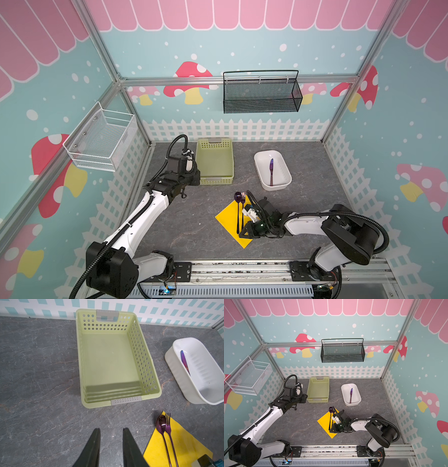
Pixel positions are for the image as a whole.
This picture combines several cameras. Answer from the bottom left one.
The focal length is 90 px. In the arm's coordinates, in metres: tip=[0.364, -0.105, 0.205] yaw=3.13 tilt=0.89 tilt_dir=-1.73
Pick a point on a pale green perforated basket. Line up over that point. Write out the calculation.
Pale green perforated basket: pixel (111, 360)
Going straight down, the gripper lands at: (98, 427)
Gap right in the image ≈ 0.041 m
Gap up in the image ≈ 0.213 m
Image right, in the arm's axes = (cos(yaw), sin(yaw)) = (cos(3.13), sin(3.13)) = (-1.000, 0.012)
Image up, in the arm's axes = (-sin(yaw), cos(yaw)) = (-0.012, -1.000)
Move = gap right * image right + gap up * image up = 0.041 * (-1.000, 0.012) + 0.213 * (-0.012, -1.000) = (-0.044, -0.213) m
Goal = tip + move = (0.364, -0.105) + (-0.044, -0.213) = (0.320, -0.318) m
Distance to move = sqrt((-0.044)^2 + (-0.213)^2) = 0.217 m
Lined up before moving (within 0.02 m)? 0.217 >= 0.02, so no
